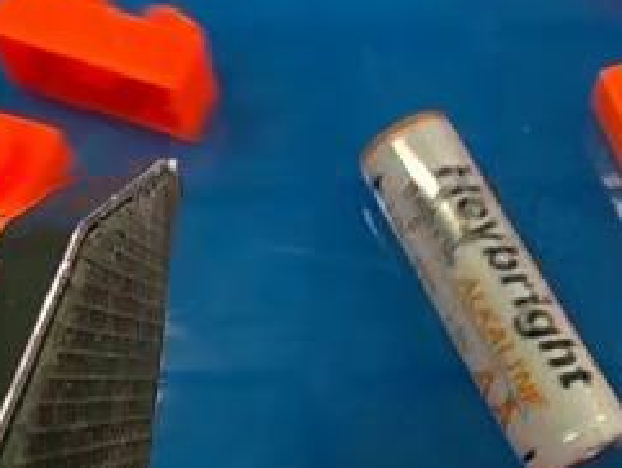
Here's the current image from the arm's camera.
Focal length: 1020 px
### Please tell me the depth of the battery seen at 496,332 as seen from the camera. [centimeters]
12.9 centimeters.

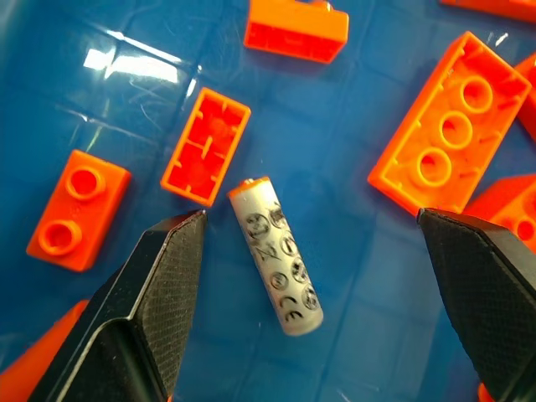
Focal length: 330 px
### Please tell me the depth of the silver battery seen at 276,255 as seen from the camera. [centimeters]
10.3 centimeters.

